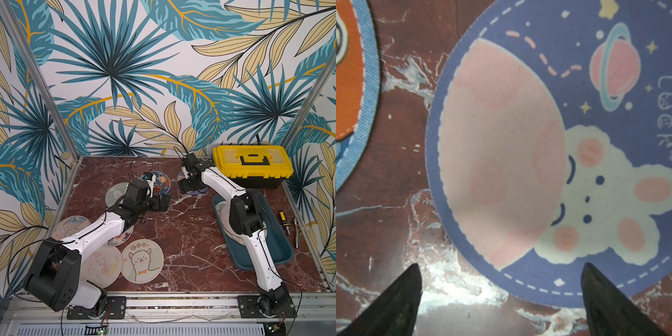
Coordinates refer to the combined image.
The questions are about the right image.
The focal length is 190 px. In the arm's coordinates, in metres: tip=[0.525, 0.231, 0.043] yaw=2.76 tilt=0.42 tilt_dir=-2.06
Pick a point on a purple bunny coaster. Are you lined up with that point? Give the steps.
Purple bunny coaster: pixel (585, 146)
Where the gripper would land: (499, 253)
Error right in the image ≈ 0.048 m
Error up in the image ≈ 0.060 m
Image right, in the arm's axes = (cos(yaw), sin(yaw)) = (cos(2.76), sin(2.76)) = (-0.928, 0.372)
Image up, in the arm's axes = (-sin(yaw), cos(yaw)) = (-0.372, -0.928)
Move = error right × image right + error up × image up = 0.048 × (-0.928, 0.372) + 0.060 × (-0.372, -0.928) = (-0.067, -0.038) m
Goal = tip + move = (0.525, 0.231) + (-0.067, -0.038) = (0.458, 0.193) m
Distance to move = √((-0.067)² + (-0.038)²) = 0.077 m
Lined up (within 0.02 m)? 0.077 ≥ 0.02, so no
